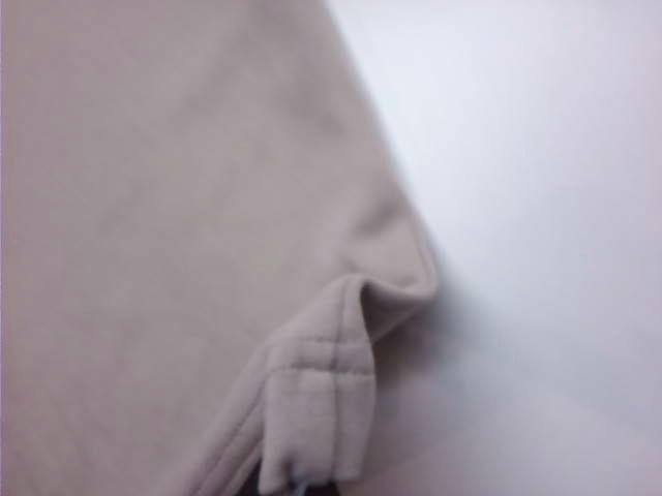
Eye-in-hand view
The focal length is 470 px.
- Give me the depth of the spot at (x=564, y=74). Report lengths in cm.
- Depth: 12.5 cm.
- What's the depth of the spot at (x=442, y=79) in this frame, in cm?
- 14.1 cm, roughly.
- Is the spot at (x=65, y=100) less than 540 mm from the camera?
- yes
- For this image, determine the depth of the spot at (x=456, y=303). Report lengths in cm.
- Its depth is about 13.7 cm.
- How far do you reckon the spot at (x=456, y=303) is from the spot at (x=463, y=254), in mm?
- Roughly 14 mm in a straight line.
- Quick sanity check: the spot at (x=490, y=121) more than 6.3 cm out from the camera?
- yes
